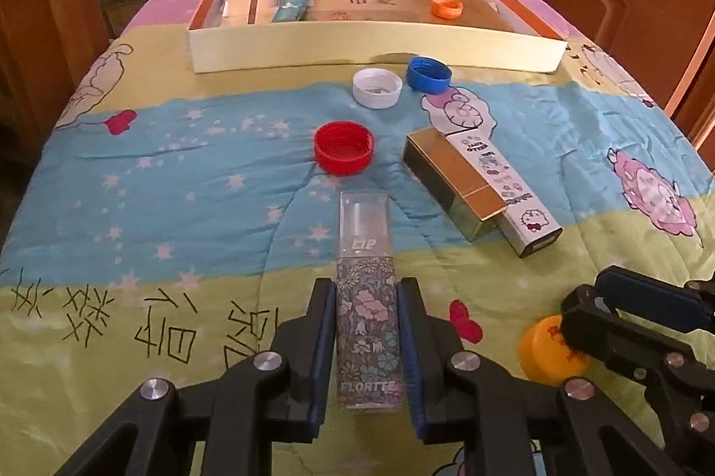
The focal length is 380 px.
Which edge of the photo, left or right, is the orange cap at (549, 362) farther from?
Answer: left
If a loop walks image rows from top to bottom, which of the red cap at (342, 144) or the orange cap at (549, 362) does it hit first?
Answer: the red cap
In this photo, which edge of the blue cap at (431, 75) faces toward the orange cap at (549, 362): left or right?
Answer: right
